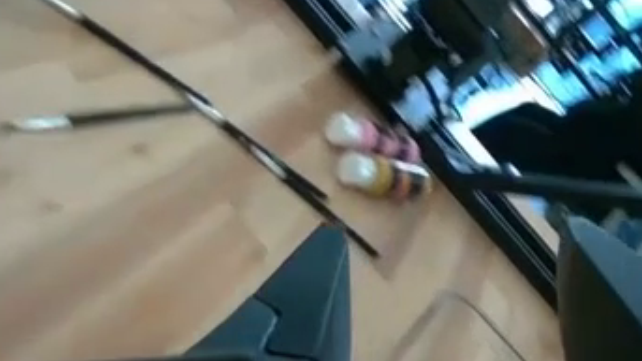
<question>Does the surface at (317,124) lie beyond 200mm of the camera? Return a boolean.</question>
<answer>true</answer>
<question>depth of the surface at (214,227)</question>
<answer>392mm</answer>
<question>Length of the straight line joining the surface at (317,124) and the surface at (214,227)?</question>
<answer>189mm</answer>
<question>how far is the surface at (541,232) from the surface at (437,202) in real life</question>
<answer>193mm</answer>
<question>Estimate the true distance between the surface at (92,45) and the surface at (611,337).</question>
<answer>401mm</answer>
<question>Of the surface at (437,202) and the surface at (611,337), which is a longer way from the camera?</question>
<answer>the surface at (437,202)</answer>
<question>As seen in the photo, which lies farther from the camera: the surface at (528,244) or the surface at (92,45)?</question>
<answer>the surface at (528,244)</answer>
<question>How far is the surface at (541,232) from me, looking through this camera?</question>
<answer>735mm</answer>
